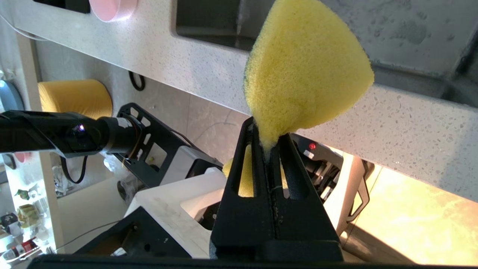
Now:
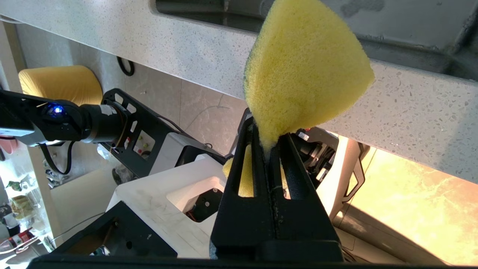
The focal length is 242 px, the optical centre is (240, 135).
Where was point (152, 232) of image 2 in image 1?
[168, 236]
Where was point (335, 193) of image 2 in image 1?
[340, 212]
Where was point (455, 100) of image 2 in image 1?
[451, 122]
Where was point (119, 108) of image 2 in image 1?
[134, 122]
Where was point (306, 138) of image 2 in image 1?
[311, 156]
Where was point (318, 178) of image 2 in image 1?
[322, 196]
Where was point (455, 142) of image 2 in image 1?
[453, 161]
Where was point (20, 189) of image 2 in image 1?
[28, 197]
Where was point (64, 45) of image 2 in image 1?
[79, 60]
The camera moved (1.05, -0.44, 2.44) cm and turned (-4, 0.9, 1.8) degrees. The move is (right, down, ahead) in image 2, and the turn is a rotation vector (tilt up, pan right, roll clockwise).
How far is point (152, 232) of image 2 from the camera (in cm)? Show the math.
Match in image 1: (168, 236)
Lens distortion: small
Without the rotation = (168, 236) rotated by (4, -0.9, -1.8) degrees = (169, 219)
Disparity in x = 169 - 152 = 17 px
Pixels from centre = 169 - 240 = -71 px
Depth = (focal length × move right - pixels from centre × move ahead) / disparity = (242 × 1.05 - (-71) × 2.44) / 17 = (254.1 - (-173.24)) / 17 = 427.34 / 17 = 25.1 cm
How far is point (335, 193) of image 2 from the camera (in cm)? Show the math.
Match in image 1: (340, 212)
Lens distortion: small
Without the rotation = (340, 212) rotated by (4, -0.9, -1.8) degrees = (336, 190)
Disparity in y = 190 - 193 = -3 px, too small to triangulate
Depth ≈ 101.6 cm
